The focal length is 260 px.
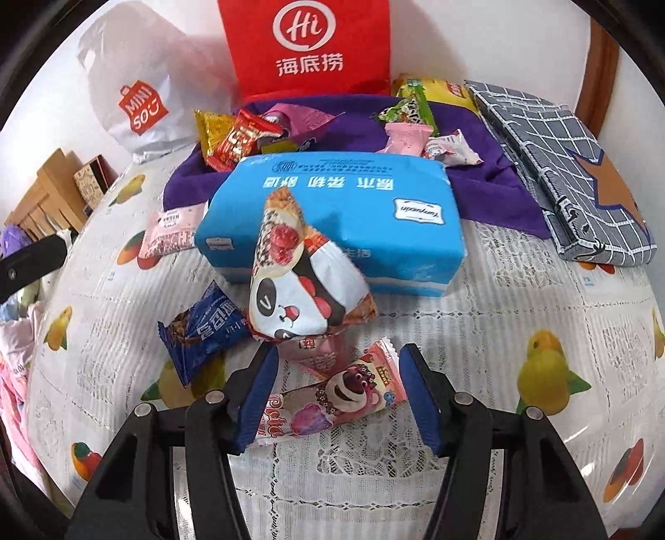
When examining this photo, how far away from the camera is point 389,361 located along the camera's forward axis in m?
0.135

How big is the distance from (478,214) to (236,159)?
8.80 inches

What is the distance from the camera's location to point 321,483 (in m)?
0.107

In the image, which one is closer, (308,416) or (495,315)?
(308,416)

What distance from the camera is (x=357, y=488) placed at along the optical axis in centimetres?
10.5

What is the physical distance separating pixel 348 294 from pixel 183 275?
16.2 cm

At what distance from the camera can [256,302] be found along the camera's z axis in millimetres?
105

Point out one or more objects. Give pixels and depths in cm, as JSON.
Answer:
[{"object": "pink bear-print snack packet", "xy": [333, 401], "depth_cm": 11.9}, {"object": "blue tissue pack", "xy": [333, 216], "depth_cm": 13.0}]

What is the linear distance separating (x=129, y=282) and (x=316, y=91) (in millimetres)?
344

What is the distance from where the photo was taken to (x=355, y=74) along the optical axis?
0.266 meters

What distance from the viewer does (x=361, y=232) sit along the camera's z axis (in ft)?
0.409

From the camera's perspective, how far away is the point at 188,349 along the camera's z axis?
0.141 m

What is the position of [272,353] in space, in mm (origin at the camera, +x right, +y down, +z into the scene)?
(-29, 32, 108)

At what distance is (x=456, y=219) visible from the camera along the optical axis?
126 mm

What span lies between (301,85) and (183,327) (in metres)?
0.350

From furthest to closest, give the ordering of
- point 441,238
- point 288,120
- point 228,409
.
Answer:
1. point 288,120
2. point 441,238
3. point 228,409

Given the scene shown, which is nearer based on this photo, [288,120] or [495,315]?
[495,315]

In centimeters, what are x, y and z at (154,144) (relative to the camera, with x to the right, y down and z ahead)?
(-31.7, -23.9, 31.0)
